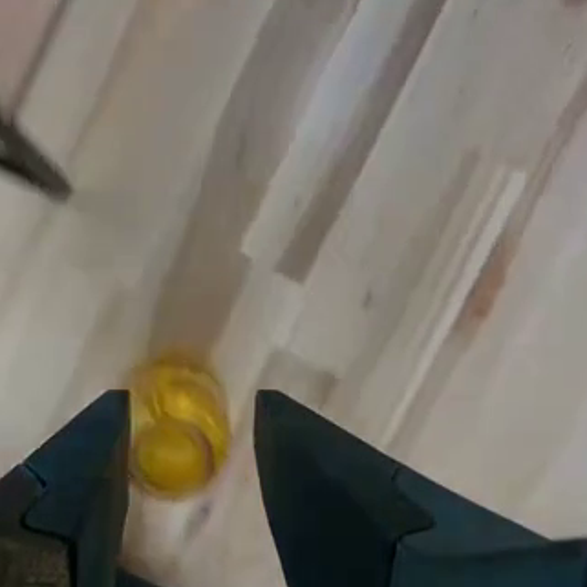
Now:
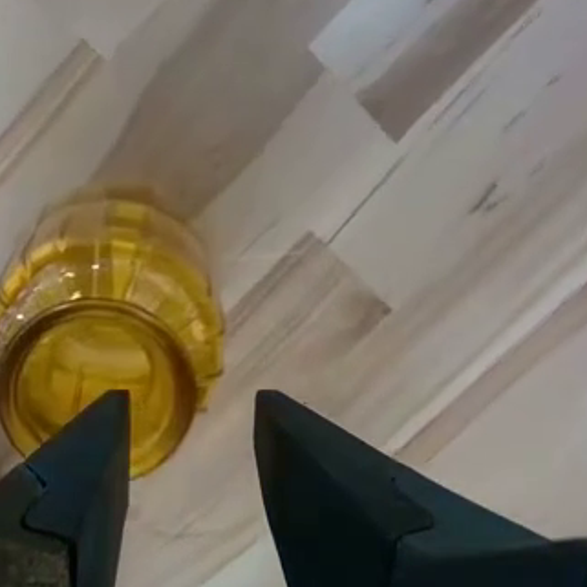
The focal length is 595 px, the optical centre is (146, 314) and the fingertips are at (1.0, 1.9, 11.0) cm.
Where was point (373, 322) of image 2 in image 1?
[331, 389]
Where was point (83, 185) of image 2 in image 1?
[139, 363]
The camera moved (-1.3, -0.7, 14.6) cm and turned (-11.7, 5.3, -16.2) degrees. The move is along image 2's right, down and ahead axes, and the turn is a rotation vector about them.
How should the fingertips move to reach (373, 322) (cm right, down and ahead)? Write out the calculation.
In image 1: (331, 389)
Lens distortion: small
Without the rotation = (331, 389) rotated by (11.7, -5.3, 16.2) degrees = (261, 308)
Disparity in x = 261 - 373 = -112 px
Pixels from centre = 261 - 146 = 115 px
Depth = (focal length * move right - pixels from centre * move ahead) / disparity = (595 * (-1.3) - 115 * 14.6) / (-112) = (-773.5 - 1679) / (-112) = -2452.5 / (-112) = 21.9 cm
Right of the camera = (x - centre x) * depth / focal length = (373 - 146) * 21.9 / 595 = 8.4 cm
Down from the camera = (y - centre y) * depth / focal length = (322 - 314) * 21.9 / 595 = 0.3 cm
Offset = (right, down, depth) - fingertips = (8.4, 0.3, 21.9) - (1.0, 1.9, 11.0) = (7.4, -1.6, 10.9) cm
Between the fingers? no
